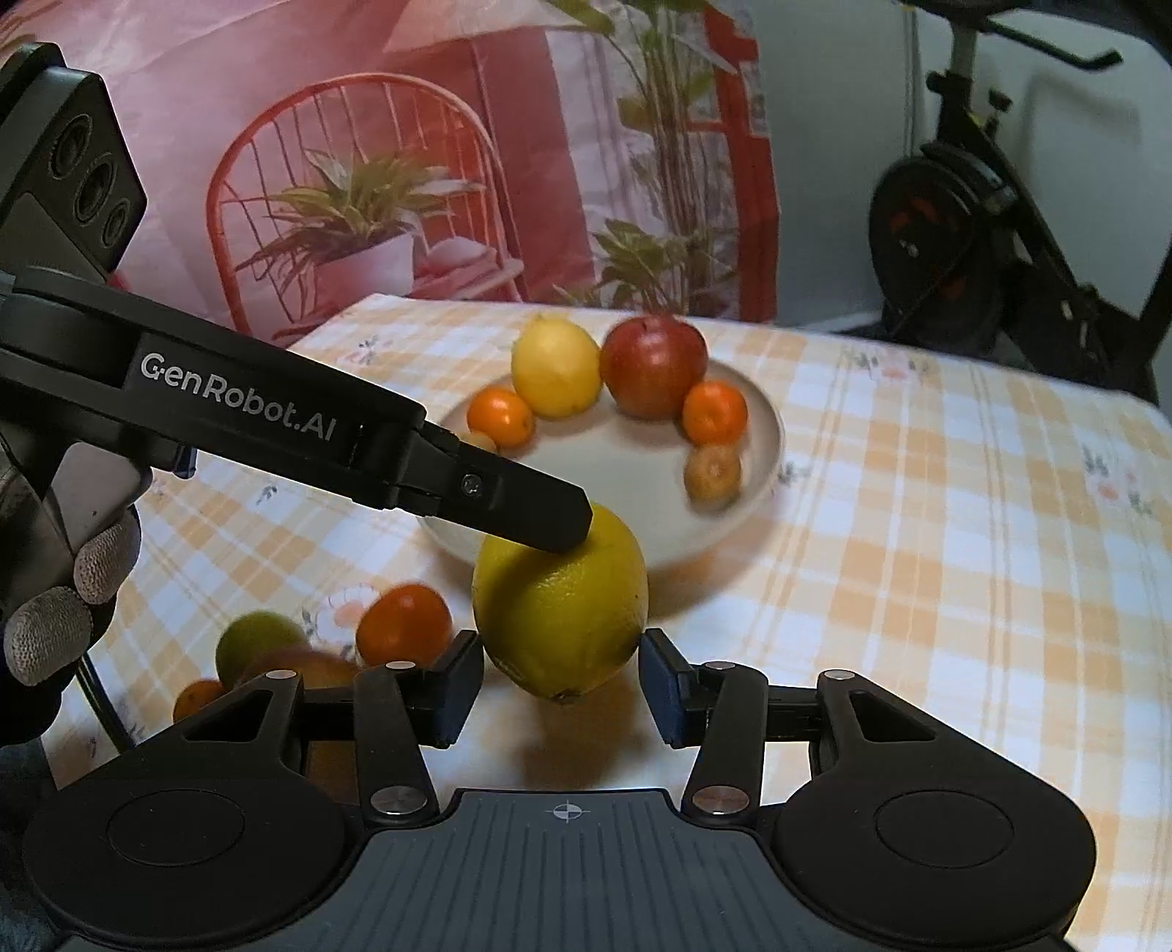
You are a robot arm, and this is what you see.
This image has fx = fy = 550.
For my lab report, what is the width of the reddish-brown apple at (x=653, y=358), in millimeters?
59 mm
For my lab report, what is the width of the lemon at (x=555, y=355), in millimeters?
52 mm
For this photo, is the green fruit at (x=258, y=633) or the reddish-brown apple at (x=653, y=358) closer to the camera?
Should be the green fruit.
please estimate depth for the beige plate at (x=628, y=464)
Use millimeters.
About 291 mm from the camera.
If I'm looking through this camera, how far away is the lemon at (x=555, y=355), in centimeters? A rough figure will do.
Maybe 30 cm.
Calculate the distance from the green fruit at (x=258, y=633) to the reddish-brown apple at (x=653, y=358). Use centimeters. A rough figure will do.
Just about 23 cm.
